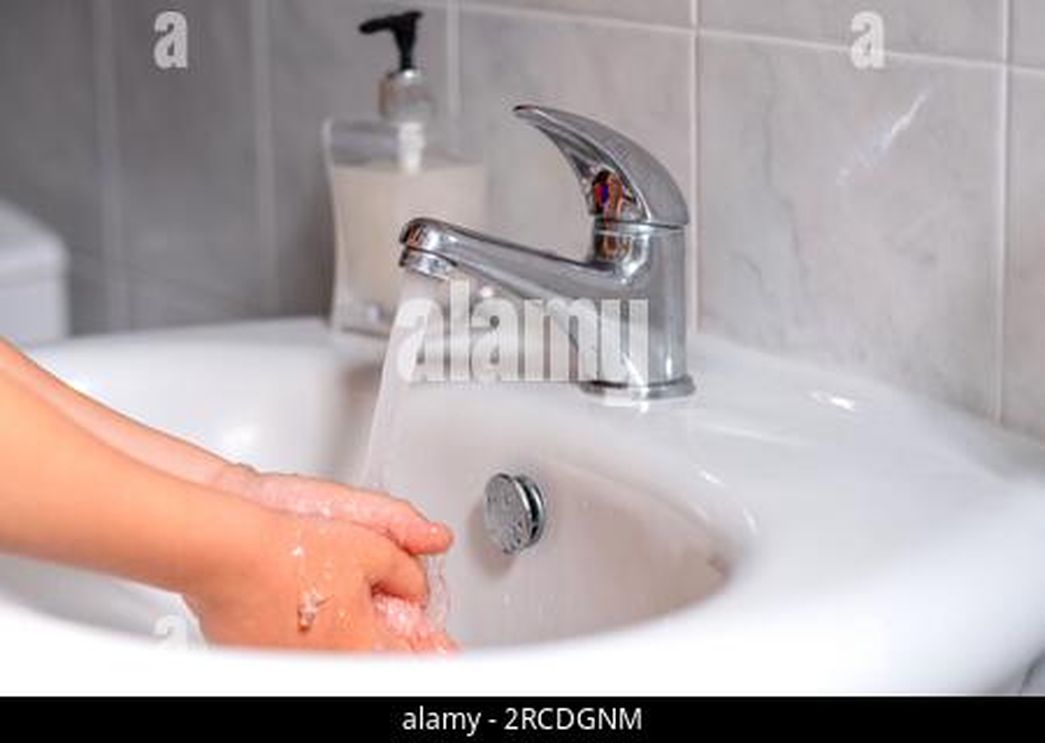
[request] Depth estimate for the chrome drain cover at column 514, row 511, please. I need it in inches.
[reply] 54.7 in
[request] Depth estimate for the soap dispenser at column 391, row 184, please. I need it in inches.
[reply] 60.7 in
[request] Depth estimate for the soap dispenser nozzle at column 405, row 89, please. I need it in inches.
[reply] 60.8 in
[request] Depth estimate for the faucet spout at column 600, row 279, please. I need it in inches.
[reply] 54.6 in
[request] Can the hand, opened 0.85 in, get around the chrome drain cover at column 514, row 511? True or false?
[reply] False
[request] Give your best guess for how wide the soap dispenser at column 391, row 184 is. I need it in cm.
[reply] 7.7 cm
